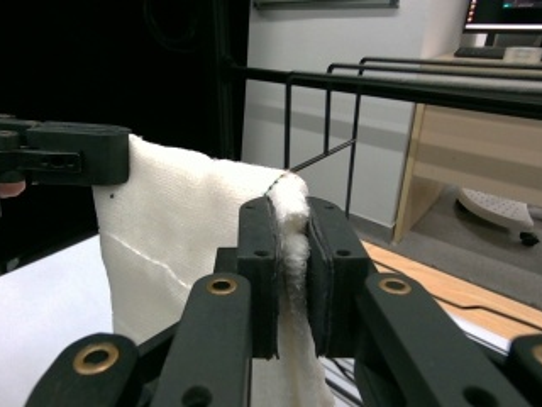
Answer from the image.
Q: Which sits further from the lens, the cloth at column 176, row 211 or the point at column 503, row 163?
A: the point at column 503, row 163
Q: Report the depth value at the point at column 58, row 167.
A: 0.15 metres
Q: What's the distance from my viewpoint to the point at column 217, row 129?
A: 1.59 metres
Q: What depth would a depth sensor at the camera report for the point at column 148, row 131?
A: 1.52 metres
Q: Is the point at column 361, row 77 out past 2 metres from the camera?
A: no
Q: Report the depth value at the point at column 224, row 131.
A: 1.59 metres
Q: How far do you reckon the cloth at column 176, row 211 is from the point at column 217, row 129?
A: 1.48 metres
